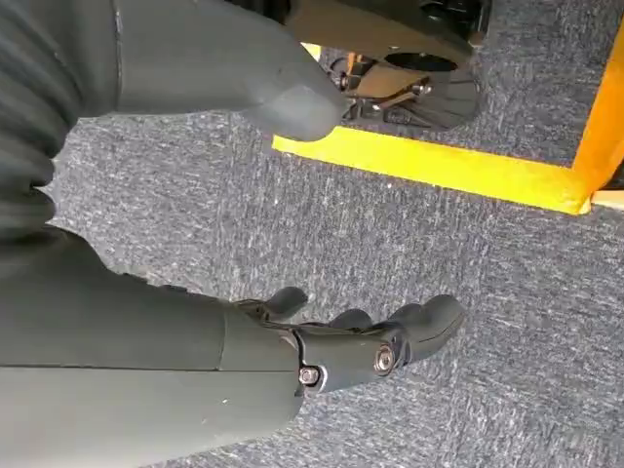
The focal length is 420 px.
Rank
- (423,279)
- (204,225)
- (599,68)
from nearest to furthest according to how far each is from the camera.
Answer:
(599,68), (423,279), (204,225)

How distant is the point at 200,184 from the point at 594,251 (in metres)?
0.691

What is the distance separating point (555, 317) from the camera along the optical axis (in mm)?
583

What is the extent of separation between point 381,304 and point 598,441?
37.4cm

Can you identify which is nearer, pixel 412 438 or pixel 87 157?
pixel 412 438

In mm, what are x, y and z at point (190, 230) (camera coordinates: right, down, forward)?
(-242, -7, 876)

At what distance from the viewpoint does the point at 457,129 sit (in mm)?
618

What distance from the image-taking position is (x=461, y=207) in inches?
24.71

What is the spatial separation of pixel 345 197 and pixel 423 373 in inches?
12.67

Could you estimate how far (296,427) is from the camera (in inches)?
31.77

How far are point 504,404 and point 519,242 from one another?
0.838 feet

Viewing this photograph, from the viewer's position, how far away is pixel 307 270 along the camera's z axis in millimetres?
763

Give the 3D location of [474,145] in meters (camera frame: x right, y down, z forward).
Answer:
(0.243, -0.132, 0.610)

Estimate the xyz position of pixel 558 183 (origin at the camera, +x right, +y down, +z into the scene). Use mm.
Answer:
(347, -71, 564)

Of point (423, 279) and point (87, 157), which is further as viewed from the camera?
point (87, 157)

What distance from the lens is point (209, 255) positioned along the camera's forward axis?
86.2 cm

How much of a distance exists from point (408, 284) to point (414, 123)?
255mm

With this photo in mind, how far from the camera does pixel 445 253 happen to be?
2.122 feet

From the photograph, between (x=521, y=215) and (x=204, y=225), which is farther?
(x=204, y=225)

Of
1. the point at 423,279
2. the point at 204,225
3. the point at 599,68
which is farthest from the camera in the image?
the point at 204,225

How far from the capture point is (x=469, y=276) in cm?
63.3

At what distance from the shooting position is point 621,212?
0.533m

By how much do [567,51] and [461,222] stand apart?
0.900 feet
